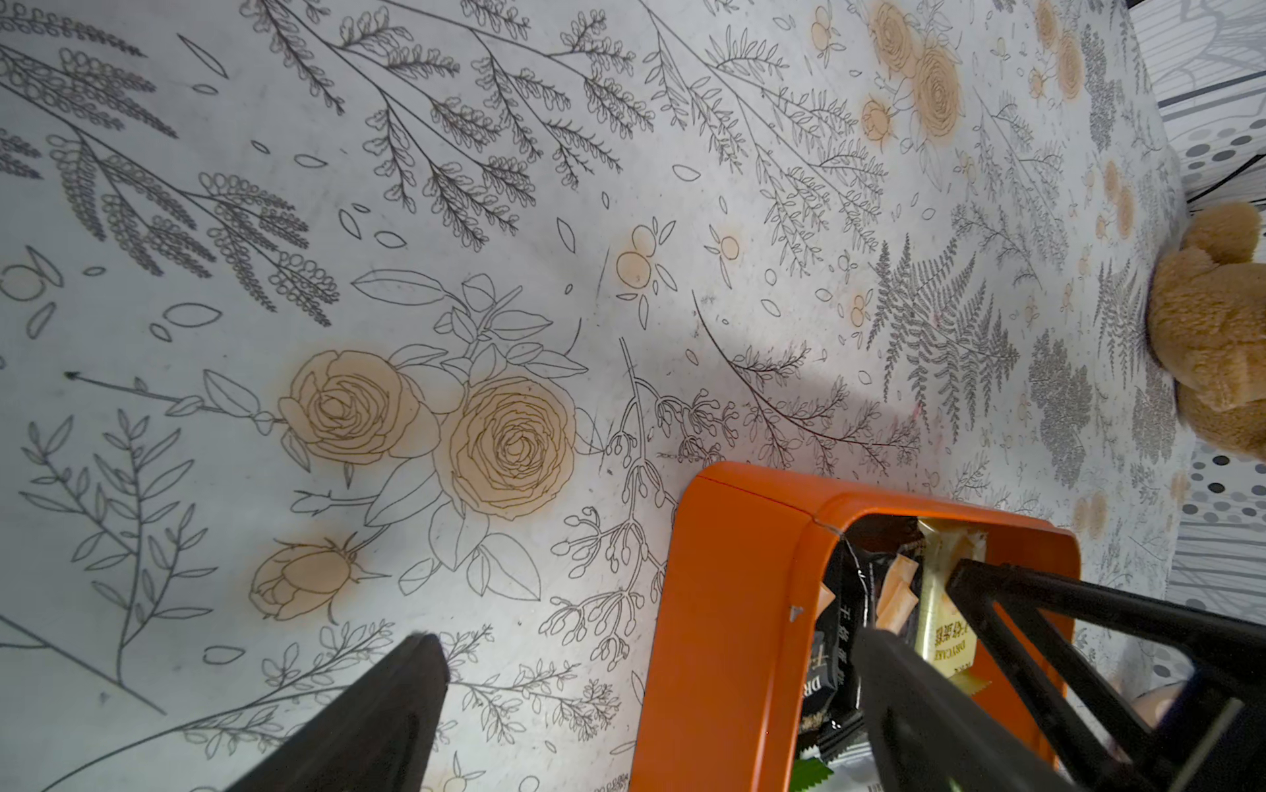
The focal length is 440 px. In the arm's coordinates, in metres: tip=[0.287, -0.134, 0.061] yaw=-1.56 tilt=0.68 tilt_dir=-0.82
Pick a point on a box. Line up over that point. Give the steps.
Box: pixel (726, 618)
Going straight down, the gripper lands at: (555, 566)
Gap right in the image ≈ 0.042 m
Gap up in the image ≈ -0.012 m
Image right, in the arm's axes = (cos(yaw), sin(yaw)) = (cos(-1.56), sin(-1.56)) = (0.011, -1.000)
Image up, in the arm's axes = (-sin(yaw), cos(yaw)) = (1.000, 0.011)
Move = gap right × image right + gap up × image up = 0.042 × (0.011, -1.000) + (-0.012) × (1.000, 0.011) = (-0.012, -0.042) m
Target = tip + move = (0.287, -0.134) + (-0.012, -0.042) = (0.275, -0.176) m
Distance to move = √((-0.012)² + (-0.042)²) = 0.044 m
Lined up to begin with (within 0.02 m)? 0.044 ≥ 0.02, so no
